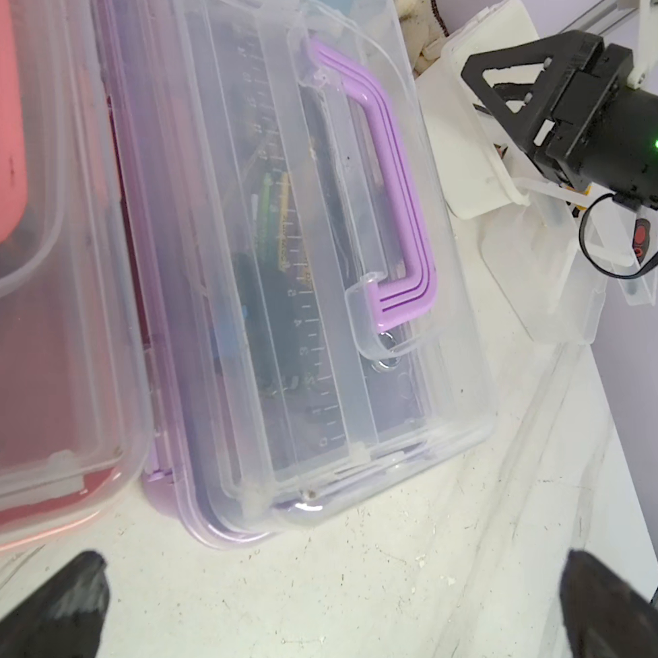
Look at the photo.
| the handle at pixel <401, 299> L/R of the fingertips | right |
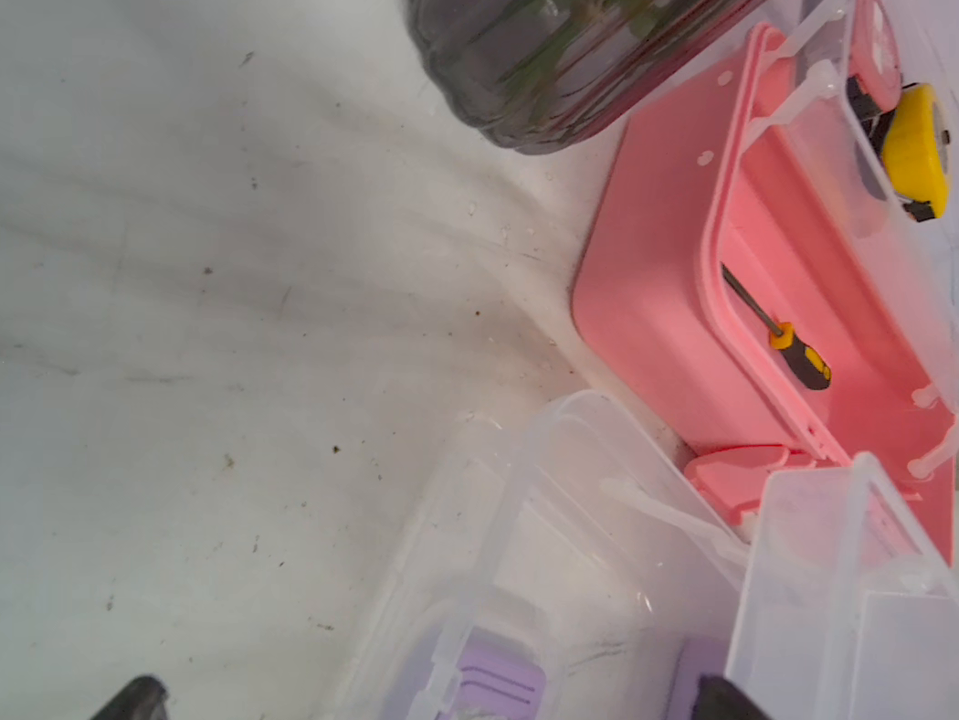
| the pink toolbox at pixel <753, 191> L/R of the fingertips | right |
